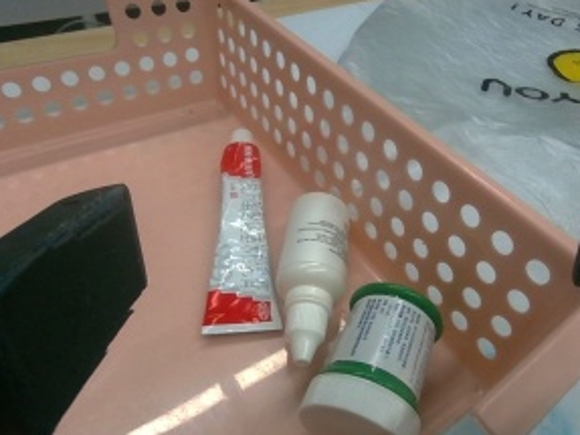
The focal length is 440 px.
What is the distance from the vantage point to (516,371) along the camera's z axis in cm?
9.8

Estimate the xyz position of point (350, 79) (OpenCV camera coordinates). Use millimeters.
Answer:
(27, -60, 192)

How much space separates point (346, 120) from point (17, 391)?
0.549 ft

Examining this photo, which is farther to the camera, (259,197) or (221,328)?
(259,197)

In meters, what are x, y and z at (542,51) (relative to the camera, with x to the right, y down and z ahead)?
(0.240, -0.158, 0.396)

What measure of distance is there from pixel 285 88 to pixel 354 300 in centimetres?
12.2

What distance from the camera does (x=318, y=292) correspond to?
0.182 m

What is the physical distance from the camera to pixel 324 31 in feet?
1.383

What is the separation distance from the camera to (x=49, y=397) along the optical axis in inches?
2.51

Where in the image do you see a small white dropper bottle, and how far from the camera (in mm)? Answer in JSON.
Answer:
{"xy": [312, 259], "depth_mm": 187}

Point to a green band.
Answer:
[374, 377]

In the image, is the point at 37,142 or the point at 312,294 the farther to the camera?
the point at 37,142

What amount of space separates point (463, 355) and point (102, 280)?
0.155m

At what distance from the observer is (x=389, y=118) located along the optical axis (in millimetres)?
175

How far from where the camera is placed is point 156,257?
0.749 feet

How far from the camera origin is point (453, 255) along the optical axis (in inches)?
6.53

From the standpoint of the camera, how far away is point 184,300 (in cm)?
21.0

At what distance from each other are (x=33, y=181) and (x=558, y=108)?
0.367 metres

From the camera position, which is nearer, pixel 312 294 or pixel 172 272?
pixel 312 294
